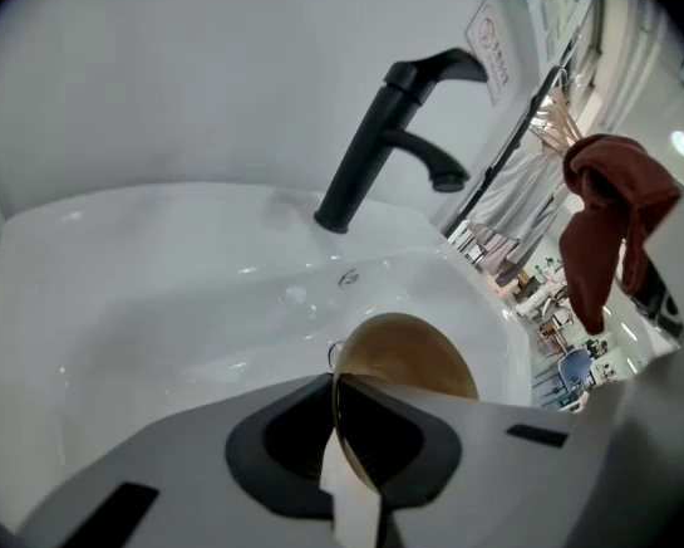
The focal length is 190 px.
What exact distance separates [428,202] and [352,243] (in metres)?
0.382

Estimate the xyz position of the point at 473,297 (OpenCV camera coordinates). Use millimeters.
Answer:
(267, 44, 341)

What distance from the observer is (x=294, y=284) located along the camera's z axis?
6.82 inches

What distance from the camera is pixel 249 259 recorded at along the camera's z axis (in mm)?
144

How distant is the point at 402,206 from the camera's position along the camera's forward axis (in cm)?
42.4

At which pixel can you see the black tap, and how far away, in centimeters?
[384,138], 15.0 centimeters

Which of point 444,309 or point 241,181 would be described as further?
point 444,309

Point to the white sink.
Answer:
(137, 303)

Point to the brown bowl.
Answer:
(409, 353)

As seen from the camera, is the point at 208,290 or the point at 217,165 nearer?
the point at 208,290

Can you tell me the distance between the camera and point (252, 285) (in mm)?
143

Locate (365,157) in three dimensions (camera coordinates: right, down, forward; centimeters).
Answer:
(2.4, -11.1, 16.5)

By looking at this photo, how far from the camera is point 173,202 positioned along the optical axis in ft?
0.421

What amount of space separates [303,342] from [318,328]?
29 mm

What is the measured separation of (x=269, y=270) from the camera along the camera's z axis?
15.0cm

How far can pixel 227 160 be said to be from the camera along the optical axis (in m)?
0.177

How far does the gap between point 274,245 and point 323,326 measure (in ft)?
0.464

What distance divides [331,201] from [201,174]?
0.155 metres

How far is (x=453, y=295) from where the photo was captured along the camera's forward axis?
358mm

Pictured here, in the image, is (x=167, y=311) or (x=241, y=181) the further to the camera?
(x=241, y=181)
